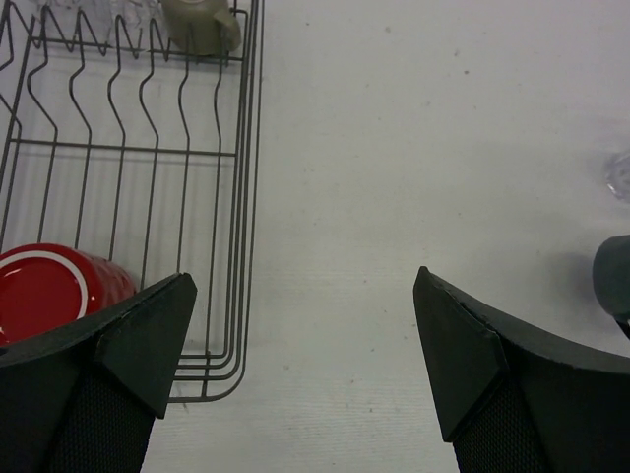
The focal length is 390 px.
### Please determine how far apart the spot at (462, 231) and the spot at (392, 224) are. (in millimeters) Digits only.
79

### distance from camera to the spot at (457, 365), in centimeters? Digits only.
10.4

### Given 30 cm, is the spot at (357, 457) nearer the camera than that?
No.

